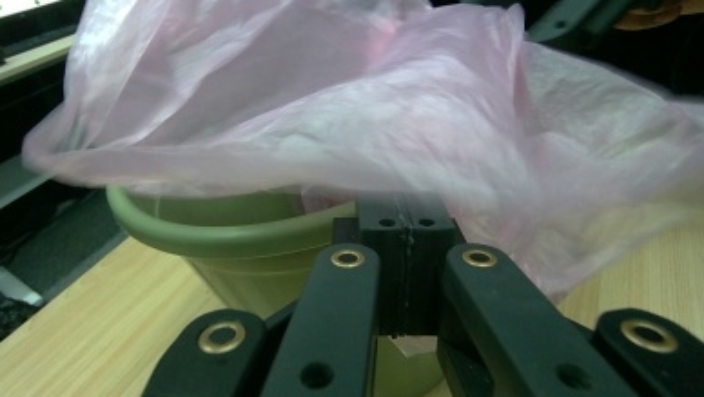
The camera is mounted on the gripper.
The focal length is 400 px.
Need to know the nearer one: point column 33, row 283 or point column 469, row 321.
A: point column 469, row 321
B: point column 33, row 283
=> A
Tell me which of point column 175, row 314 and point column 701, row 300 is more distant from the lens.
A: point column 175, row 314
B: point column 701, row 300
=> A
Which one is less deep in the scene, point column 98, row 285 or point column 461, row 256?
A: point column 98, row 285
B: point column 461, row 256
=> B
